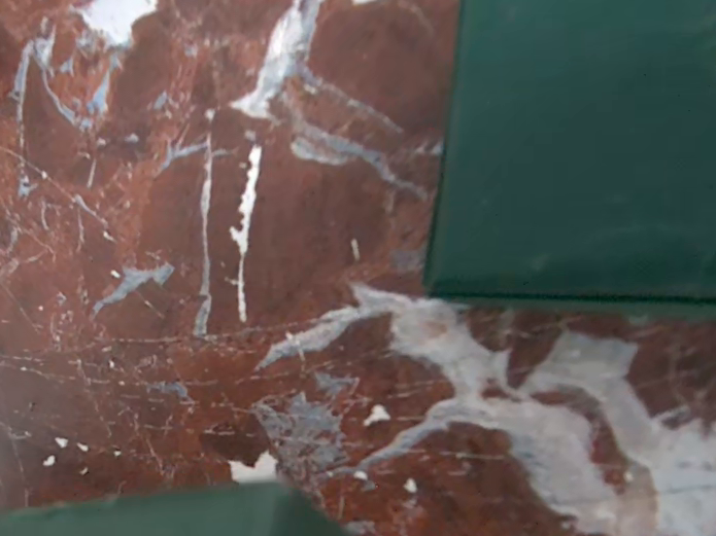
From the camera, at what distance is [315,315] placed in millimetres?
142

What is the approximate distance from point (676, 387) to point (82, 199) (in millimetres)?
121

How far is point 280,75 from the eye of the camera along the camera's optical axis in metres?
0.15

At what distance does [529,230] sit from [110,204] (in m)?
0.09

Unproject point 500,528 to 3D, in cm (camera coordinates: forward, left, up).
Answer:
(13.2, -2.5, -4.5)

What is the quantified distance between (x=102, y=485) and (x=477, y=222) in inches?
3.90

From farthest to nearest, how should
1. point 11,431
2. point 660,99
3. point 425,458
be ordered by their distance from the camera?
point 11,431, point 425,458, point 660,99

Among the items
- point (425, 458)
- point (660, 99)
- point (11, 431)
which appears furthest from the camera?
point (11, 431)

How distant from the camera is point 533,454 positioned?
132mm

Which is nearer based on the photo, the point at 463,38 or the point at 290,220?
the point at 463,38

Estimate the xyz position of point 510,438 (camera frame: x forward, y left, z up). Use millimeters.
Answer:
(133, -26, -29)

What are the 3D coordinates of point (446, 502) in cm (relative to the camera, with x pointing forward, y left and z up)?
(13.5, -1.6, -4.2)

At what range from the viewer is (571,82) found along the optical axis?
0.11 meters

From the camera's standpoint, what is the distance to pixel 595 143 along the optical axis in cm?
11.2

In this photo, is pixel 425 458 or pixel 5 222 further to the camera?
pixel 5 222

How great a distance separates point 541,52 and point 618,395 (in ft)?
0.18

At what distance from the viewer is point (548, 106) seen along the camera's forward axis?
113 mm

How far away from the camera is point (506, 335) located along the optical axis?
0.13m

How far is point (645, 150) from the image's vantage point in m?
0.11

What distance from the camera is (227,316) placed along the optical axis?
146mm

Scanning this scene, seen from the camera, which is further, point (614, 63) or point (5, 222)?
point (5, 222)

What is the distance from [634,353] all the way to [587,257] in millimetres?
27
